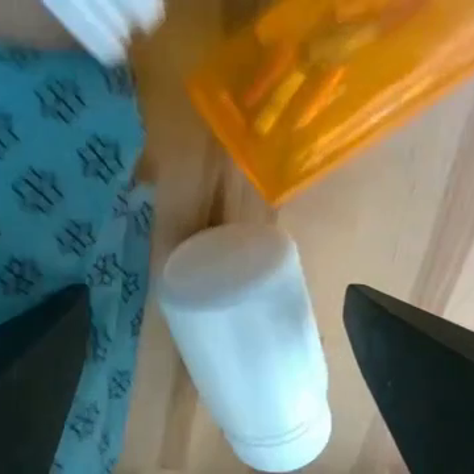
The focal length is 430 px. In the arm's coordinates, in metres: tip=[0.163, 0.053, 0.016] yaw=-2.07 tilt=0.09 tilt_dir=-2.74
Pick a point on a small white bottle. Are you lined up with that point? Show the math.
Small white bottle: pixel (249, 349)
Going straight down, the gripper lands at: (230, 309)
Gap right in the image ≈ 0.004 m
Gap up in the image ≈ -0.005 m
Image right, in the arm's axes = (cos(yaw), sin(yaw)) = (cos(-2.07), sin(-2.07)) = (-0.479, -0.878)
Image up, in the arm's axes = (-sin(yaw), cos(yaw)) = (0.878, -0.479)
Move = gap right · image right + gap up · image up = 0.004 · (-0.479, -0.878) + (-0.005) · (0.878, -0.479) = (-0.006, -0.001) m
New position = tip + move = (0.163, 0.053) + (-0.006, -0.001) = (0.157, 0.052) m
Length of the move = √((-0.006)² + (-0.001)²) = 0.006 m
Lined up (within 0.02 m)? 0.006 < 0.02, so yes
